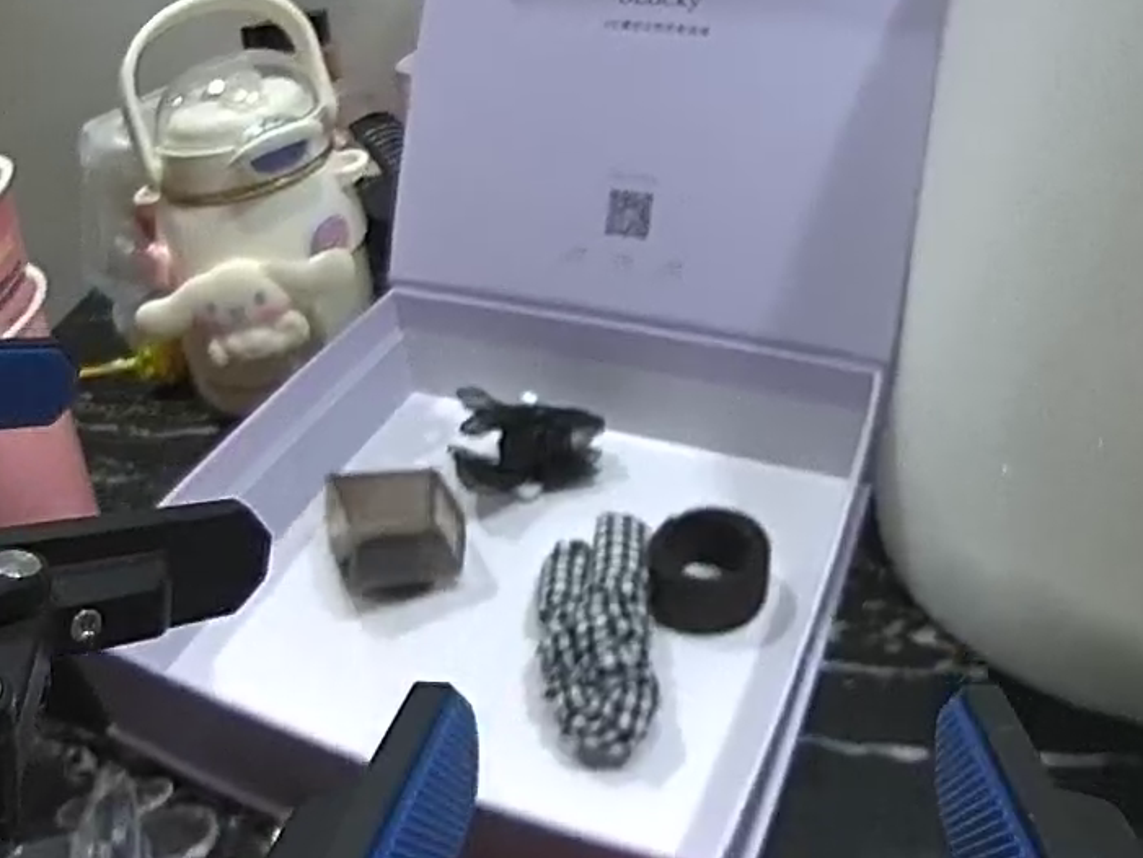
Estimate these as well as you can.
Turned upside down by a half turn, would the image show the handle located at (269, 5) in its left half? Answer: no
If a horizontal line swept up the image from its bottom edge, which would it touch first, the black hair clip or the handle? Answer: the black hair clip
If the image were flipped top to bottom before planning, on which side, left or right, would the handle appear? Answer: left
